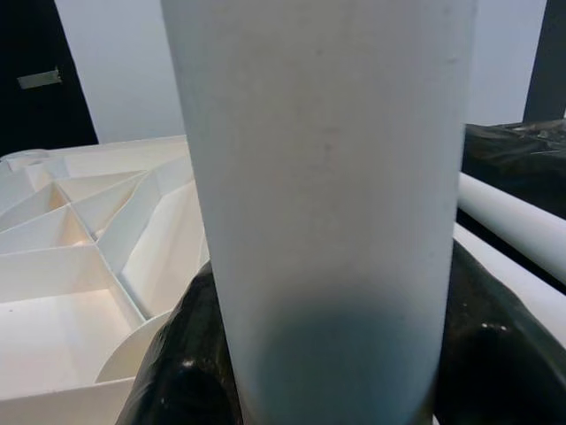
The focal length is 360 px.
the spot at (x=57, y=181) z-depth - 40.1 centimeters
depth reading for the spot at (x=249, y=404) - 6.0 centimeters
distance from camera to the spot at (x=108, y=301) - 23.1 centimeters
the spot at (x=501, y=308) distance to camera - 5.7 centimeters
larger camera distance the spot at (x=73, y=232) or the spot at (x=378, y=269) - the spot at (x=73, y=232)
